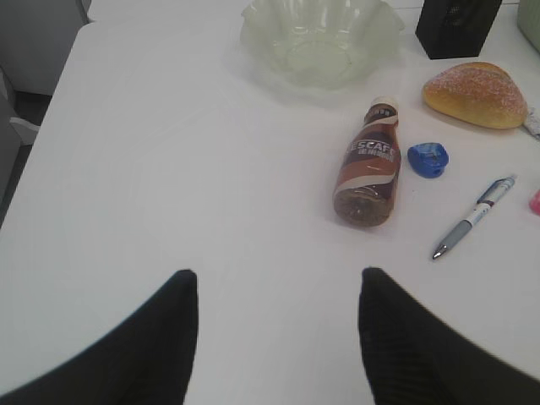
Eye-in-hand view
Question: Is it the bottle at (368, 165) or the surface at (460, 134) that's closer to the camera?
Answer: bottle at (368, 165)

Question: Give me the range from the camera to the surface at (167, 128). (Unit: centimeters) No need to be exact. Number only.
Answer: 51

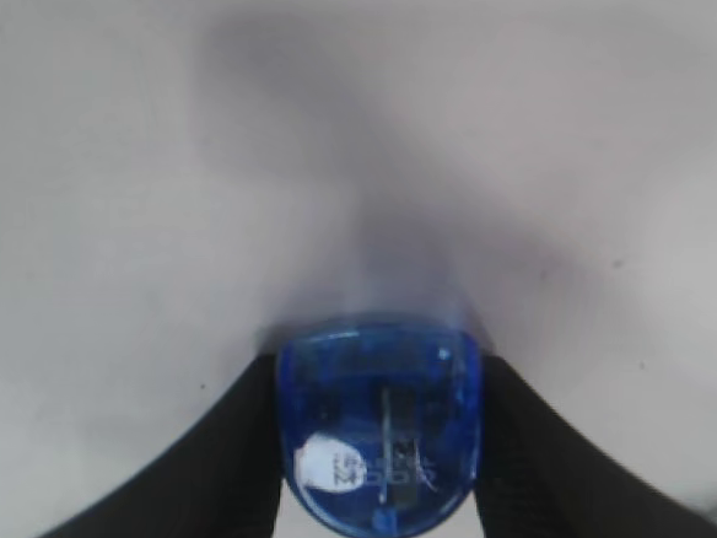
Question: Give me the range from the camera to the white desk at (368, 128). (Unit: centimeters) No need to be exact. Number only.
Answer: 10

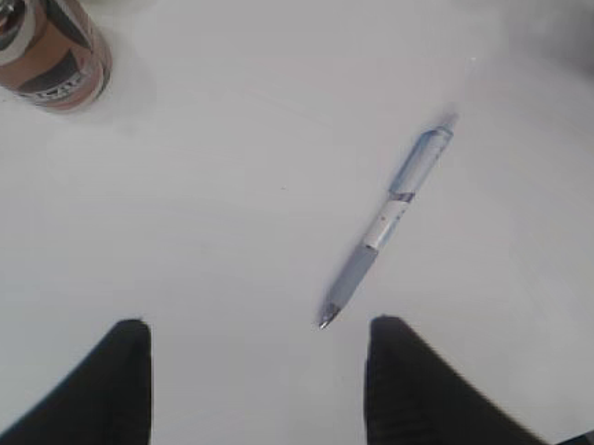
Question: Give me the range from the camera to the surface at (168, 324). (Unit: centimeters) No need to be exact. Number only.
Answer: 40

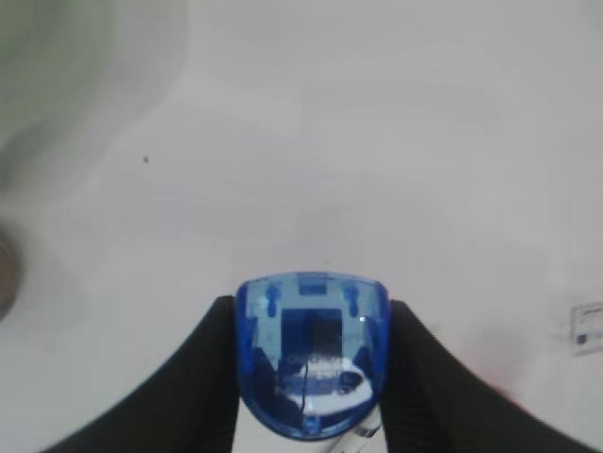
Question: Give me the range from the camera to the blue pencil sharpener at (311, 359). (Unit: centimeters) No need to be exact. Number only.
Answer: 11

